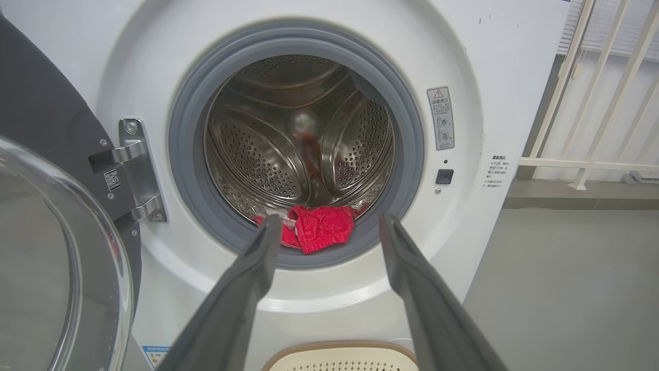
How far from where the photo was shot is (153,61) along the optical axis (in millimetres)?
271

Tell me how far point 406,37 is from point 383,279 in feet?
1.201

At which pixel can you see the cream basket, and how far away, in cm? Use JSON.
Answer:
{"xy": [343, 358], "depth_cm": 48.7}

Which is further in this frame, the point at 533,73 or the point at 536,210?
the point at 536,210

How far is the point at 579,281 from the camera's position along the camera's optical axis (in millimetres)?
862

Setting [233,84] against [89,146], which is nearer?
[89,146]

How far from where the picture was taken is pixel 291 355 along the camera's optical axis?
1.515 feet

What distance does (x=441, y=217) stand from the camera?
0.398 m

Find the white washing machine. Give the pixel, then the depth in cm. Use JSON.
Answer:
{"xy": [494, 62], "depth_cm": 28.5}

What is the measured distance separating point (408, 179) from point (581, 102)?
158.2 cm

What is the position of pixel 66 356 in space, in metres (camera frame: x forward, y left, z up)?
(0.217, 0.249, -0.148)

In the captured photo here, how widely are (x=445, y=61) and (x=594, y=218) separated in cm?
165.6

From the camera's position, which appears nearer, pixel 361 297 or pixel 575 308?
pixel 361 297

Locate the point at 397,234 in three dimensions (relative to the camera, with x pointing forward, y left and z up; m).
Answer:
(0.091, -0.025, -0.013)

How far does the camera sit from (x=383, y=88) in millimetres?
304

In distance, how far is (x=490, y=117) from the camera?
12.38 inches

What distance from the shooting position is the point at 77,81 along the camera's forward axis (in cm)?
25.7

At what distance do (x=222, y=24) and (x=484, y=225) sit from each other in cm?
44.6

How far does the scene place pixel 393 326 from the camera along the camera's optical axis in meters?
0.482
